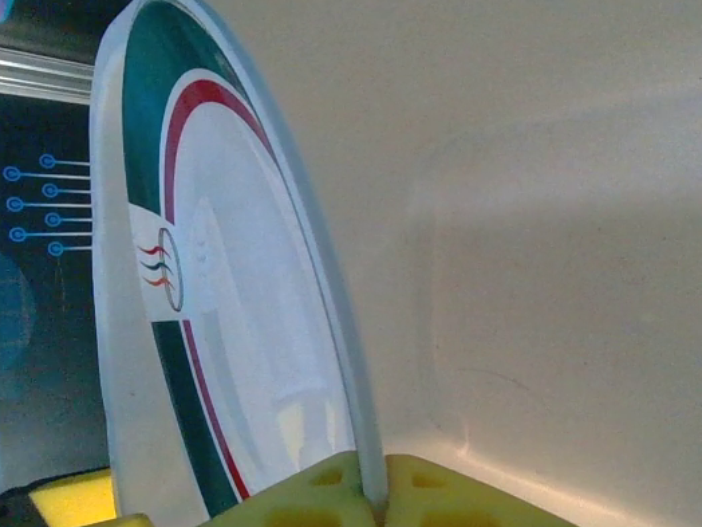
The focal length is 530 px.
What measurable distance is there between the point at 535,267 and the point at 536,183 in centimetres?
4.2

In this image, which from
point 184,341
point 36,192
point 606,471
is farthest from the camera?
point 36,192

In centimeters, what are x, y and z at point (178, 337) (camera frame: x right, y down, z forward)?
(-6.7, 2.9, 20.7)

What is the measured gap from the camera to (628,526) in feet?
0.764

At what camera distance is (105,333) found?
223mm

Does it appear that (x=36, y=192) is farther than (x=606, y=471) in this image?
Yes

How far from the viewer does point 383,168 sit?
0.999 feet

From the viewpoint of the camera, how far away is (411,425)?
334mm

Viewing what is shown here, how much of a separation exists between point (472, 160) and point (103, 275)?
19.1 centimetres

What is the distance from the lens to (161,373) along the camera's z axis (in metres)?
0.220

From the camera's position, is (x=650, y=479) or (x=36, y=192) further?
(x=36, y=192)

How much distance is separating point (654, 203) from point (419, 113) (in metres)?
0.128

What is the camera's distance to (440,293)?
309mm

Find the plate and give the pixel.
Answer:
(228,297)

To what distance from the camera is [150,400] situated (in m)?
0.223

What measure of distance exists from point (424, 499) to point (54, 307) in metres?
0.703

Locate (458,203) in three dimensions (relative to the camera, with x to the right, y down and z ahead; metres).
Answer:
(0.061, -0.034, 0.296)

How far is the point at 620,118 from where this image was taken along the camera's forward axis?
0.746ft
